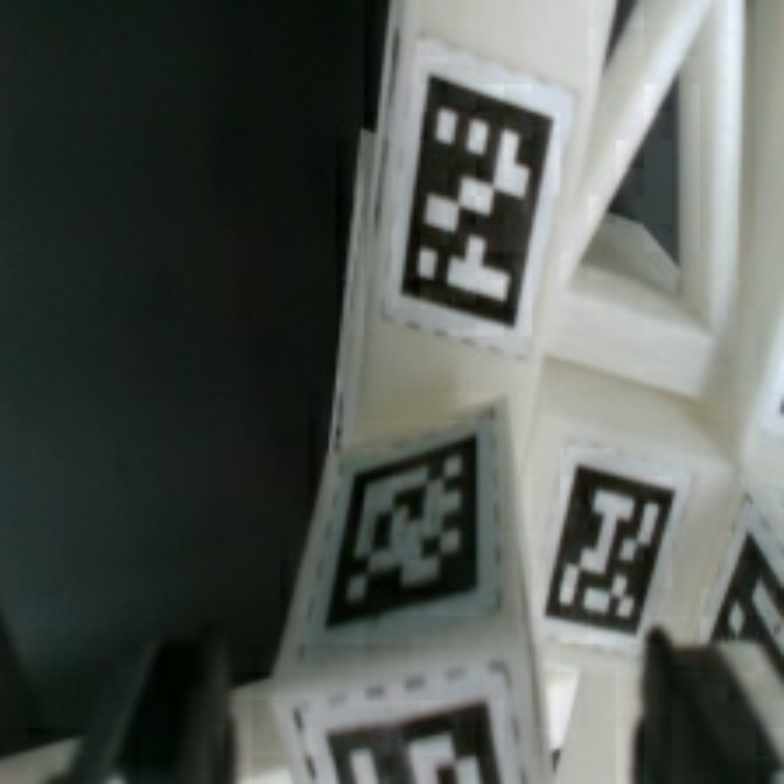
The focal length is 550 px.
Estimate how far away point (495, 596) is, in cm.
6.4
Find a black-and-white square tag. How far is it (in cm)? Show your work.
Pixel: (481, 145)
Edges: (396, 183), (551, 212)
Apparent span = √((551 - 396)² + (212 - 183)²) = 158 px
Real span ≈ 2.5 cm
Distance = focal length · real span / apparent span = 550 · 2.5 / 158 = 8.7 cm
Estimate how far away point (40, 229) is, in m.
0.18
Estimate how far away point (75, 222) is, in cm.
18.2
